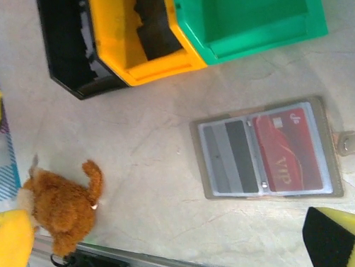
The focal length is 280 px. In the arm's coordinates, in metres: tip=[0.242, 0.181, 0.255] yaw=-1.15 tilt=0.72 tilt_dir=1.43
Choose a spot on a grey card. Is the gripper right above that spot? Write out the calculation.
Grey card: pixel (230, 157)
Where the gripper would land: (305, 133)
Gap right in the image ≈ -0.079 m
Gap up in the image ≈ -0.036 m
Image right, in the arm's axes = (cos(yaw), sin(yaw)) = (cos(-1.15), sin(-1.15)) = (0.408, -0.913)
Image up, in the arm's axes = (-sin(yaw), cos(yaw)) = (0.913, 0.408)
Move = gap right · image right + gap up · image up = -0.079 · (0.408, -0.913) + (-0.036) · (0.913, 0.408) = (-0.065, 0.057) m
Target = tip + move = (0.242, 0.181) + (-0.065, 0.057) = (0.177, 0.238) m
Length of the move = √((-0.065)² + 0.057²) = 0.086 m
Lined up (within 0.02 m)? 0.086 ≥ 0.02, so no
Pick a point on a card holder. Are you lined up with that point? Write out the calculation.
Card holder: pixel (266, 149)
Where the gripper would land: (305, 133)
Gap right in the image ≈ -0.039 m
Gap up in the image ≈ -0.022 m
Image right, in the arm's axes = (cos(yaw), sin(yaw)) = (cos(-1.15), sin(-1.15)) = (0.408, -0.913)
Image up, in the arm's axes = (-sin(yaw), cos(yaw)) = (0.913, 0.408)
Move = gap right · image right + gap up · image up = -0.039 · (0.408, -0.913) + (-0.022) · (0.913, 0.408) = (-0.036, 0.027) m
Target = tip + move = (0.242, 0.181) + (-0.036, 0.027) = (0.206, 0.208) m
Length of the move = √((-0.036)² + 0.027²) = 0.045 m
Lined up (within 0.02 m)? 0.045 ≥ 0.02, so no
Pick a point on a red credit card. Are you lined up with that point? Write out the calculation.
Red credit card: pixel (292, 150)
Where the gripper would land: (305, 133)
Gap right in the image ≈ -0.012 m
Gap up in the image ≈ -0.020 m
Image right, in the arm's axes = (cos(yaw), sin(yaw)) = (cos(-1.15), sin(-1.15)) = (0.408, -0.913)
Image up, in the arm's axes = (-sin(yaw), cos(yaw)) = (0.913, 0.408)
Move = gap right · image right + gap up · image up = -0.012 · (0.408, -0.913) + (-0.020) · (0.913, 0.408) = (-0.023, 0.003) m
Target = tip + move = (0.242, 0.181) + (-0.023, 0.003) = (0.219, 0.184) m
Length of the move = √((-0.023)² + 0.003²) = 0.023 m
Lined up (within 0.02 m)? 0.023 ≥ 0.02, so no
